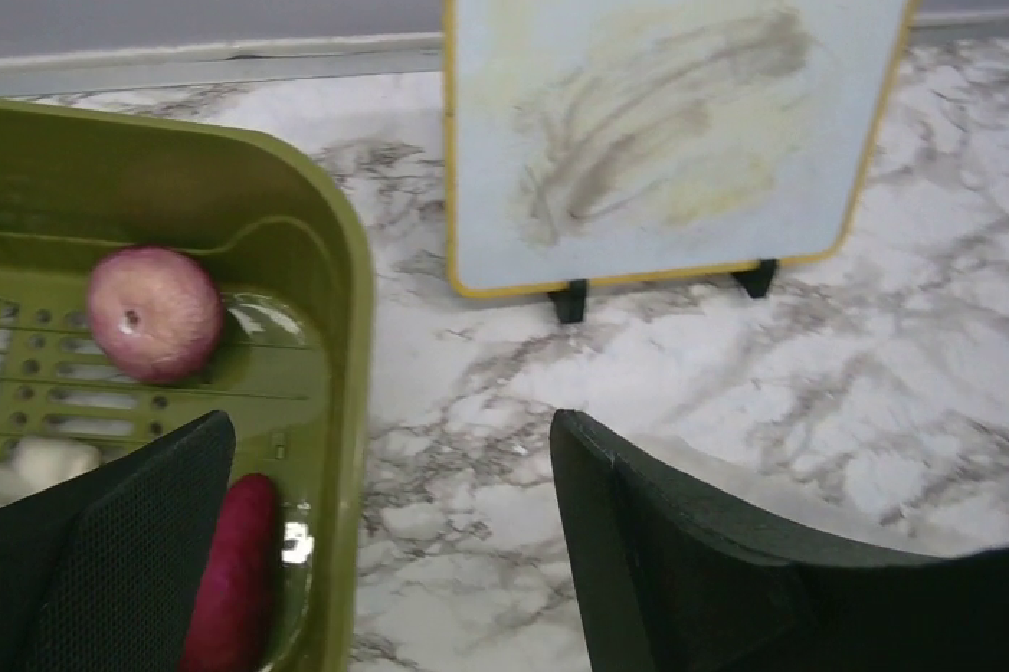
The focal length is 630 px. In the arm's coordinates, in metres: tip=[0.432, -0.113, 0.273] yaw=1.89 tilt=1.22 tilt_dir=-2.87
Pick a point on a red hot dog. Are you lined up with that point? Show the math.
Red hot dog: at (236, 576)
Spot straight below the gripper: (369, 474)
Error right in the picture ≈ -0.057 m
Error up in the picture ≈ -0.037 m
Picture right, in the arm's axes = (cos(yaw), sin(yaw)) = (cos(1.89), sin(1.89)) = (-0.314, 0.949)
Picture up, in the arm's axes = (-sin(yaw), cos(yaw)) = (-0.949, -0.314)
Move = error right × picture right + error up × picture up = -0.057 × (-0.314, 0.949) + (-0.037) × (-0.949, -0.314) = (0.053, -0.042) m
New position = tip + move = (0.432, -0.113) + (0.053, -0.042) = (0.485, -0.155) m
Distance to move = √(0.053² + (-0.042)²) = 0.068 m
Lined up (within 0.02 m)? 0.068 ≥ 0.02, so no
